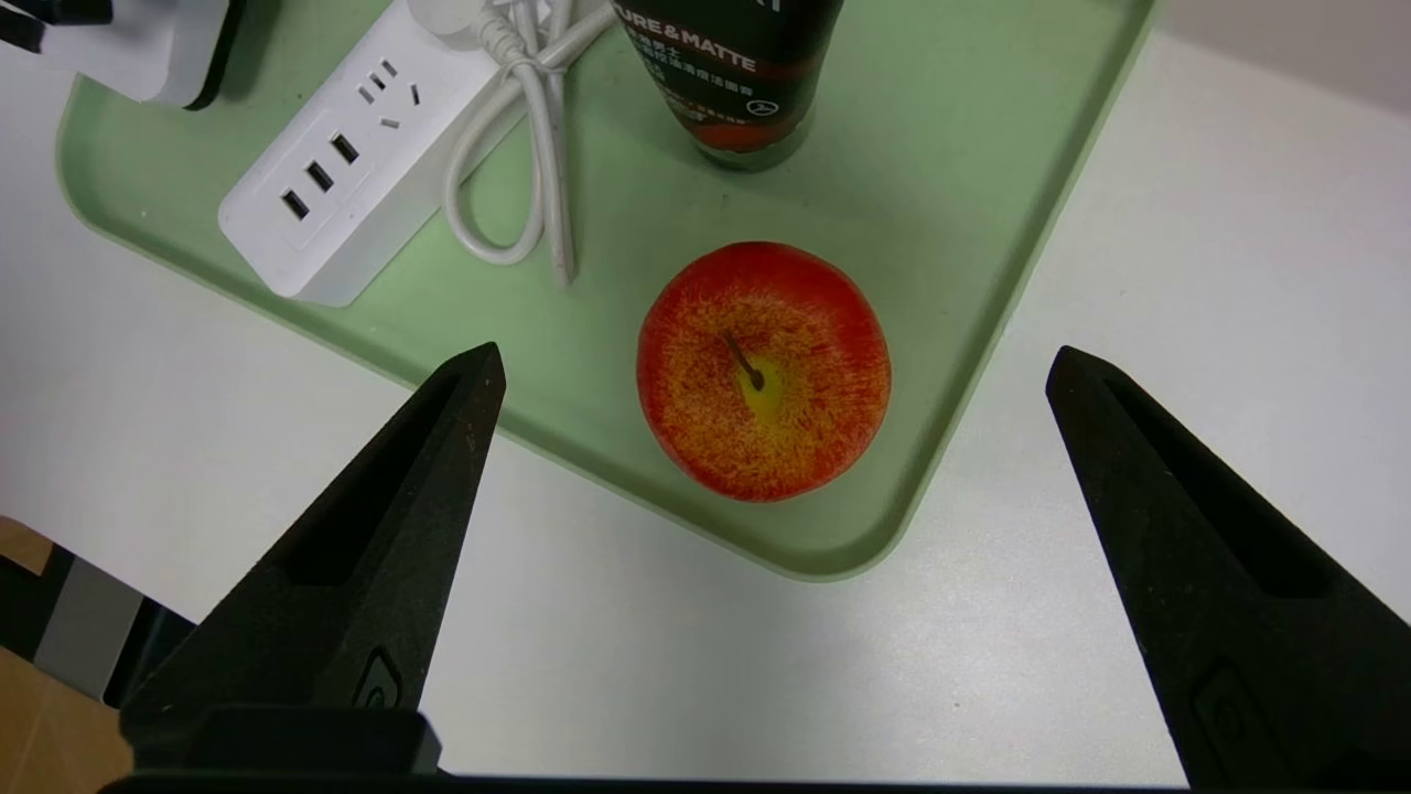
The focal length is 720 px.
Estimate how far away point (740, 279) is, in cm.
19.7
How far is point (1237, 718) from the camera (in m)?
0.070
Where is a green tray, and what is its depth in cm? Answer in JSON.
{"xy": [967, 86], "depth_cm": 25.1}
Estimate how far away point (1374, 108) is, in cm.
23.4
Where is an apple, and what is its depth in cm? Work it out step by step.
Location: (762, 345)
Edge pixels: (690, 263), (833, 478)
Size in pixels = √((833 - 690)² + (478 - 263)²) = 258 px
Physical size ≈ 7.3 cm
Depth = focal length · physical size / size in pixels = 720 · 7.3 / 258 = 20.4 cm
